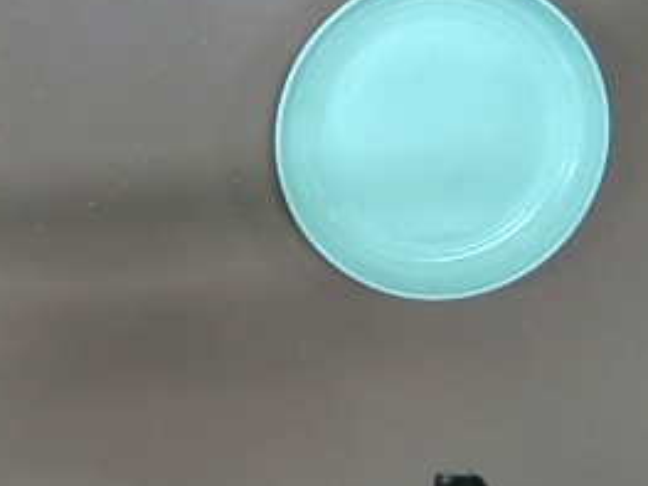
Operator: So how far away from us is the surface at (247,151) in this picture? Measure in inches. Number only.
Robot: 23.0
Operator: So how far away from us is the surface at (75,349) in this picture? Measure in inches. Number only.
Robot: 23.7
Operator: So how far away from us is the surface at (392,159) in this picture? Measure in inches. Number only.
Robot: 23.2
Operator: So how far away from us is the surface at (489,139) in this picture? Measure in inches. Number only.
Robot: 23.3
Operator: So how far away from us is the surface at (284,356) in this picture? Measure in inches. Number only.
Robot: 24.5
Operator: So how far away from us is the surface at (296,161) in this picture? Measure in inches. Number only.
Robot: 22.5
